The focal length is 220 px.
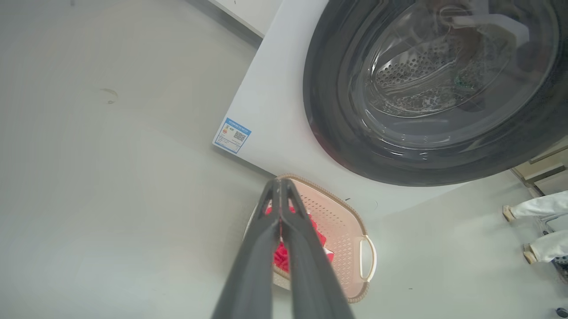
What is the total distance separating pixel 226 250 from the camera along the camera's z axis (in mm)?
530

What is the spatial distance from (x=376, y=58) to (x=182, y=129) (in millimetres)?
533

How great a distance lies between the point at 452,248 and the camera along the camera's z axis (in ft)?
3.634

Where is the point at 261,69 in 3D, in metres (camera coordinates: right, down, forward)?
(-0.045, -0.199, 0.428)

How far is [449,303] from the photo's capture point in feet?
2.877

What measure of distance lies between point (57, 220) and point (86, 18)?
675 mm

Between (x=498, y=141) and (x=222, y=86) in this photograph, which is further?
(x=222, y=86)

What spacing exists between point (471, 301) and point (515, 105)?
3.399 ft

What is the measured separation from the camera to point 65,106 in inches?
19.53

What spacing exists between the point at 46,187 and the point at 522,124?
36.14 inches

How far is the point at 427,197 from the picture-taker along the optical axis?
2.099 ft

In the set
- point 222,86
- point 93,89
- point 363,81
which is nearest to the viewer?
point 363,81

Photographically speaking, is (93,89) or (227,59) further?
(227,59)

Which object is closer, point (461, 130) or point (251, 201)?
point (461, 130)

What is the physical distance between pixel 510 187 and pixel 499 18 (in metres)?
2.692

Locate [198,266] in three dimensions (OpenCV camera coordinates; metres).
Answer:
(-0.190, 0.212, 0.481)

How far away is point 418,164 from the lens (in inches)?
19.36

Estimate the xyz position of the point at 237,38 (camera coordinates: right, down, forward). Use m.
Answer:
(-0.233, -0.655, 1.063)

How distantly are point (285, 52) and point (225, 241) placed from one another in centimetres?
44.1

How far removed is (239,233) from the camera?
567 mm

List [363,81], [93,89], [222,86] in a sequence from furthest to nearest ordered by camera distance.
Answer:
[222,86] > [93,89] > [363,81]

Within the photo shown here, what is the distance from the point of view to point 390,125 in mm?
483

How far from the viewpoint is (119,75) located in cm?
61.5
